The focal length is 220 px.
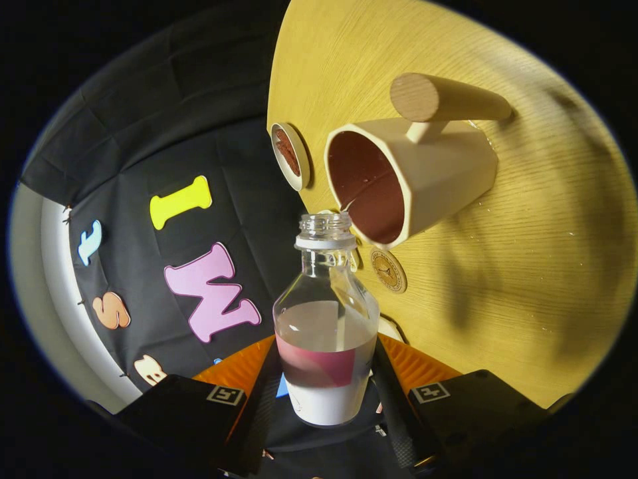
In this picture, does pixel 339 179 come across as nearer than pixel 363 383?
No

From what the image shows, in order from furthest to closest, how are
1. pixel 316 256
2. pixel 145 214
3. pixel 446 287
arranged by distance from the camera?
1. pixel 145 214
2. pixel 446 287
3. pixel 316 256

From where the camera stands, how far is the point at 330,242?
0.339 ft

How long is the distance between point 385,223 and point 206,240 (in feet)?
2.47

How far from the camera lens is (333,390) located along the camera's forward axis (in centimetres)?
9.8

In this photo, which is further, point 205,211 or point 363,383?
point 205,211

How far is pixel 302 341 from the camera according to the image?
9.8cm

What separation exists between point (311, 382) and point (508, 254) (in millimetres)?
221

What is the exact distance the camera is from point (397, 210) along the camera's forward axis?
16.0cm

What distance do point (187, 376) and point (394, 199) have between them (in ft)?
3.45

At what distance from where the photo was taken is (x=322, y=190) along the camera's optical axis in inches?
20.75

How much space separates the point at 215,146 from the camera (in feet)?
2.67

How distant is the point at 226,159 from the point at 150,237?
1.613 feet

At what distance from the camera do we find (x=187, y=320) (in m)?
0.68

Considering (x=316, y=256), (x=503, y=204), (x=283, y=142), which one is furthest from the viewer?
(x=283, y=142)

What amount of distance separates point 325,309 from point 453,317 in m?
0.29

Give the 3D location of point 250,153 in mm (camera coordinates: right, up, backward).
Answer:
(-295, 419, -828)

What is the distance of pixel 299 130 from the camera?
451 mm

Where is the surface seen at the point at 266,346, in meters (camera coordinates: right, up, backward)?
(-0.035, -0.078, -0.121)

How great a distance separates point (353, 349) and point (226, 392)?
0.220ft

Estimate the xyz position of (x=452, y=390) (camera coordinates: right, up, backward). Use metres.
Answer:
(0.054, -0.070, -0.054)

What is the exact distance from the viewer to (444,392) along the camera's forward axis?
0.179ft
